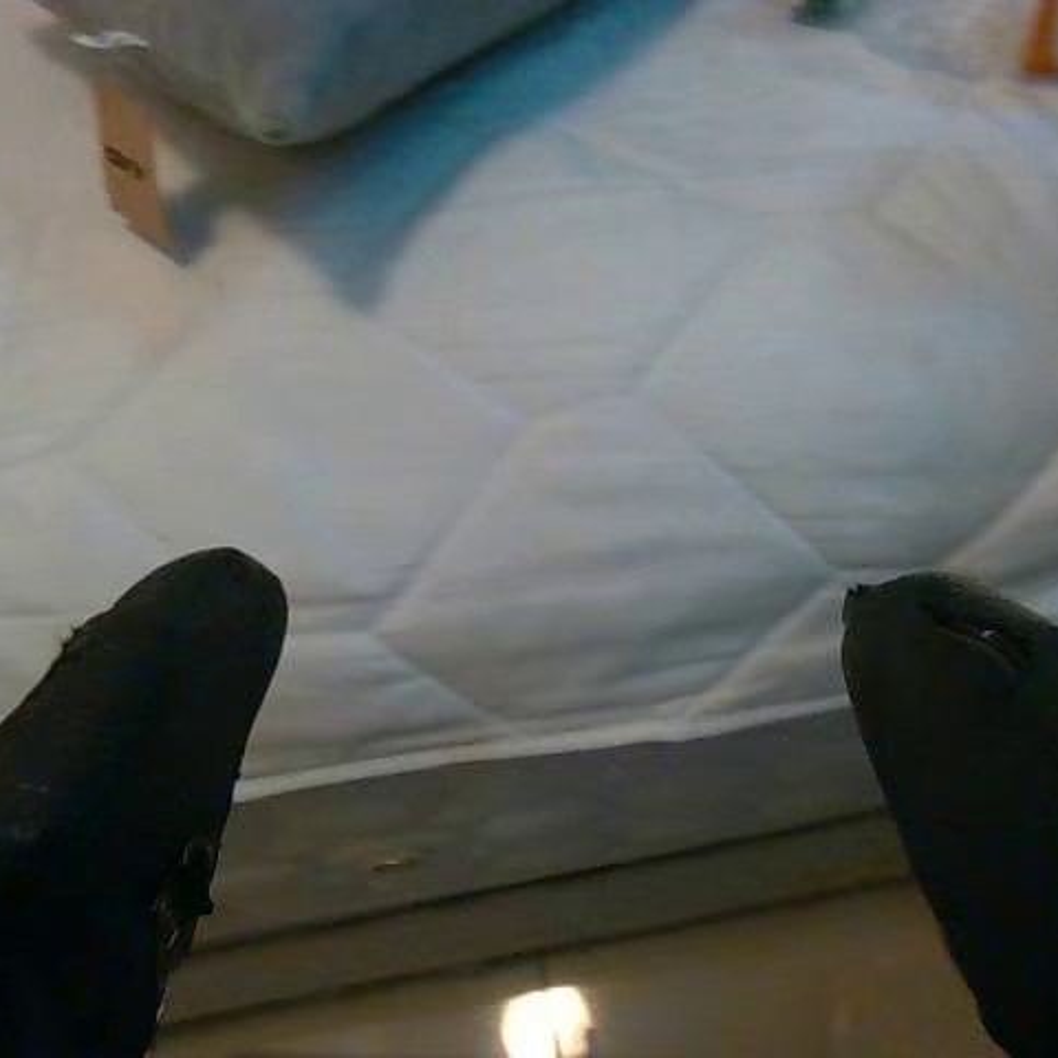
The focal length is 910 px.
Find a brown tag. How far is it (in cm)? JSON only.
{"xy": [124, 126], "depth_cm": 35.1}
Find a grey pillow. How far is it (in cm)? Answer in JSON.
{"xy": [289, 71], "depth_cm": 26.2}
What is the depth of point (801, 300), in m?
0.298
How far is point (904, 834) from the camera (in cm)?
8.7
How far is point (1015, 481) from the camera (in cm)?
28.7
